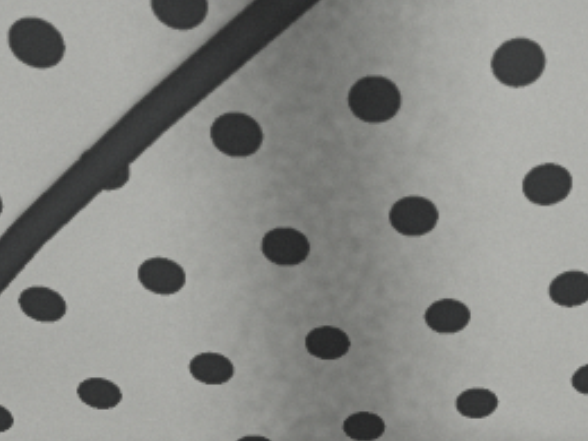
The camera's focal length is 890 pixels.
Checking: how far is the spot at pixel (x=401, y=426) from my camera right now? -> 4.9 inches
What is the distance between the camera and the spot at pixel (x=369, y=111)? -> 3.8 inches
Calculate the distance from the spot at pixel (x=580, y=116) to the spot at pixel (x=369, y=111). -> 0.9 inches
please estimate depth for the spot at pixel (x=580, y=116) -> 3.7 inches
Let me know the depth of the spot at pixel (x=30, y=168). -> 4.1 inches
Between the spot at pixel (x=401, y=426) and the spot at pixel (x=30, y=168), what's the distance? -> 2.3 inches
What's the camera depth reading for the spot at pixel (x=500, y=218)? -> 4.0 inches
